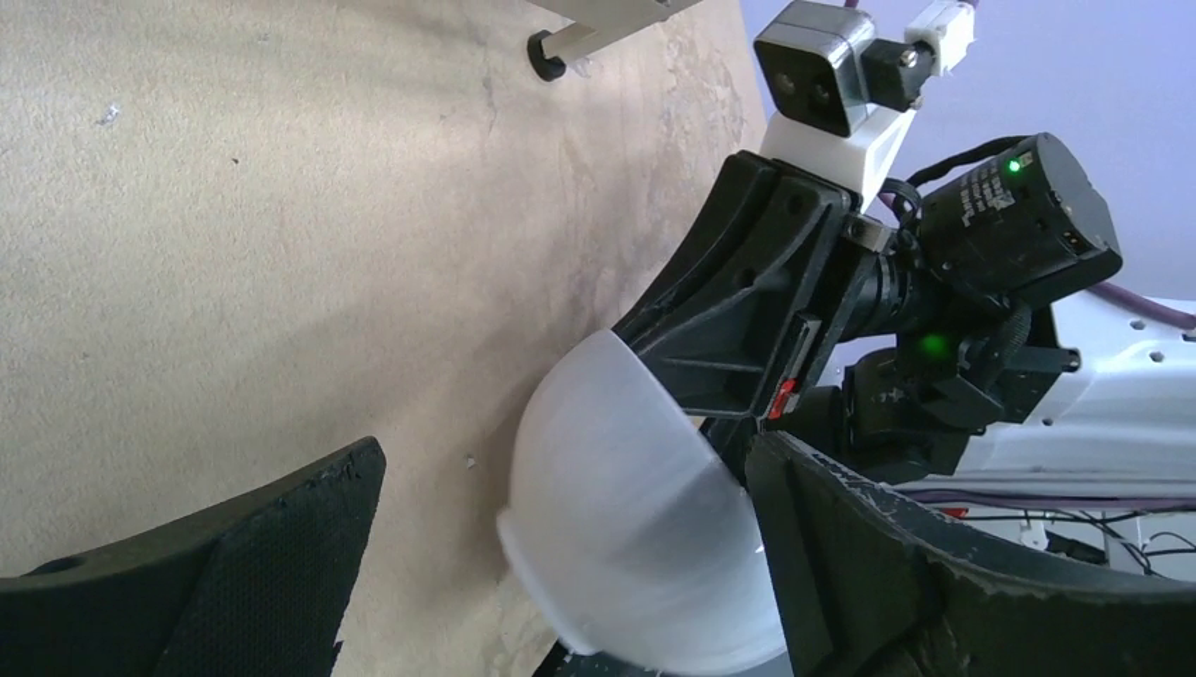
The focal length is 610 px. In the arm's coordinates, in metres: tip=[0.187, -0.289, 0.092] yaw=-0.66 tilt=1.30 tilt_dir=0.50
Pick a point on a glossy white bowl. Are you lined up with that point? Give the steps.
Glossy white bowl: at (629, 532)
Going straight down, the gripper lands at: (357, 459)
Error right in the picture ≈ 0.023 m
Error up in the picture ≈ -0.020 m
Picture right, in the arm's axes = (cos(yaw), sin(yaw)) = (cos(-0.66), sin(-0.66)) = (0.790, -0.613)
Picture up, in the arm's axes = (-sin(yaw), cos(yaw)) = (0.613, 0.790)
Move = error right × picture right + error up × picture up = 0.023 × (0.790, -0.613) + (-0.020) × (0.613, 0.790) = (0.006, -0.030) m
Target = tip + move = (0.187, -0.289) + (0.006, -0.030) = (0.193, -0.319) m
Distance to move = √(0.006² + (-0.030)²) = 0.031 m
Lined up (within 0.02 m)? 0.031 ≥ 0.02, so no
